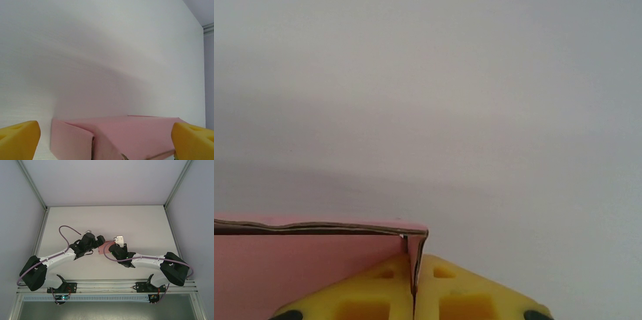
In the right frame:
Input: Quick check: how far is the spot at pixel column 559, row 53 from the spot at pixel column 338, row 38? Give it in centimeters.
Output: Roughly 21.0 centimeters in a straight line.
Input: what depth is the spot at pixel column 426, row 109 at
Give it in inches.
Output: Close to 10.5 inches.
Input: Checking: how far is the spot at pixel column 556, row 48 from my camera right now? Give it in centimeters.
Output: Maybe 33.4 centimeters.
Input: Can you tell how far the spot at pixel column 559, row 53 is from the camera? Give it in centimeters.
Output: The depth is 33.0 centimeters.
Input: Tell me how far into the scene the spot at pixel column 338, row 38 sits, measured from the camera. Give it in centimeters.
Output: That's 30.1 centimeters.
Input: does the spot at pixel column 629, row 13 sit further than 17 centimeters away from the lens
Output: yes
